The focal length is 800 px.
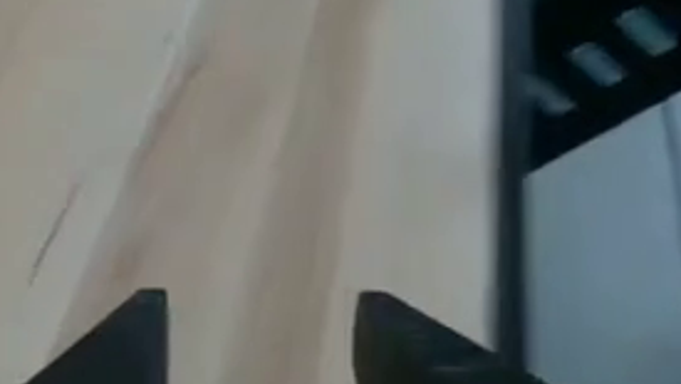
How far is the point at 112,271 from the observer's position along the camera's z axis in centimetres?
19.6

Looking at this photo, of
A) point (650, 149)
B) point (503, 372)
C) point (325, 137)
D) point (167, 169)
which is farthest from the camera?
point (650, 149)

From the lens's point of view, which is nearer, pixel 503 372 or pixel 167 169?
pixel 503 372

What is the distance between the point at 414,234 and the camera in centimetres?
29.2

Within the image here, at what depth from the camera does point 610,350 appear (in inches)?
83.68

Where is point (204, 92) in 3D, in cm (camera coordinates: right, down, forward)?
(-4.3, -3.1, 24.8)

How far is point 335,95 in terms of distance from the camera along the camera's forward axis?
29.7cm

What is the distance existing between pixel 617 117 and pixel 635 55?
6.2 centimetres

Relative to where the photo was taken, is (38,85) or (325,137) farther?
(325,137)

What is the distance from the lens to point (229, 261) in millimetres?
224

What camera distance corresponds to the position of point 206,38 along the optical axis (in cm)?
26.1

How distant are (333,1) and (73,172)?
15.7cm

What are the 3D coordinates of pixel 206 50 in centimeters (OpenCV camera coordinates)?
(-4.4, -4.6, 25.8)

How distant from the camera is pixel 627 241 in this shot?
8.057ft

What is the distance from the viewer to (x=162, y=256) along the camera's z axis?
0.209 metres

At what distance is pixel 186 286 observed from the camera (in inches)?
8.27

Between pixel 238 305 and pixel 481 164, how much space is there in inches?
6.14

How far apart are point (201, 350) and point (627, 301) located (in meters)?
2.244

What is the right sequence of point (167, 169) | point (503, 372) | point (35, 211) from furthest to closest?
point (167, 169)
point (35, 211)
point (503, 372)

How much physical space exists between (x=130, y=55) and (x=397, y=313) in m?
0.160

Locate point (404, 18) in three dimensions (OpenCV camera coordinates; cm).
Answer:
(2.6, -7.5, 35.7)

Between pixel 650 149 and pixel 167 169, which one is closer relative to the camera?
pixel 167 169
